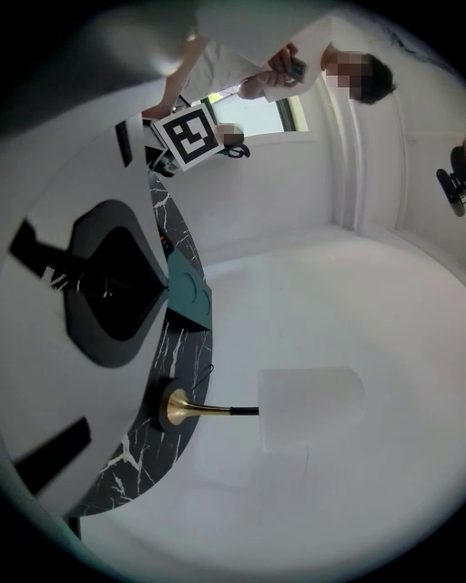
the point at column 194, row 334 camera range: 443 mm
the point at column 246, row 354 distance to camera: 511 mm
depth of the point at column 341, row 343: 417 mm
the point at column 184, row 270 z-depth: 323 mm
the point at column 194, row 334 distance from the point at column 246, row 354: 218 mm
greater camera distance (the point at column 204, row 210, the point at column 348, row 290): the point at column 204, row 210
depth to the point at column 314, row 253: 917 mm
